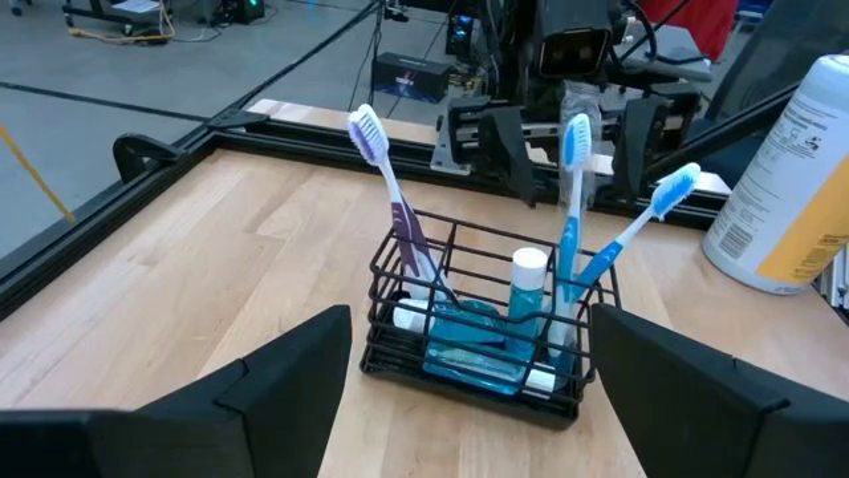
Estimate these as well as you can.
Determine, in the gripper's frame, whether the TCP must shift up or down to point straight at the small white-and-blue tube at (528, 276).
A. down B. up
A
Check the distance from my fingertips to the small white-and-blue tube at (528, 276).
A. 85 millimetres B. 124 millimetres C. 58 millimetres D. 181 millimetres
D
